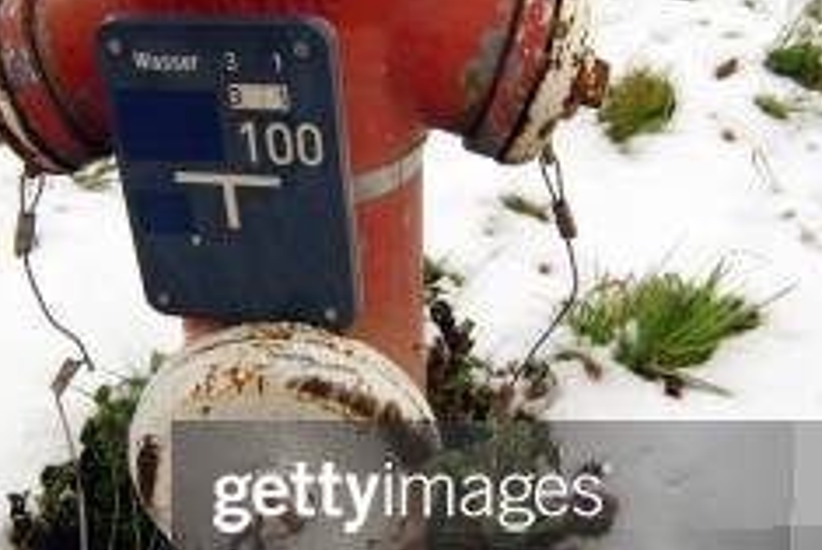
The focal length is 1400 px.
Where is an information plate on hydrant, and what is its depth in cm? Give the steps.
Pixel: (236, 166)
Endpoints: (183, 19), (295, 320)
Span in the image = sqrt((295 - 183)^2 + (320 - 19)^2) = 321 px
True span ≈ 25.2 cm
Depth = focal length * true span / span in the image = 1400 * 25.2 / 321 = 109.9 cm
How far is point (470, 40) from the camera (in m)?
1.122
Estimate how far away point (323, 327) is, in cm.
117.2
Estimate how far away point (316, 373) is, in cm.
111.8
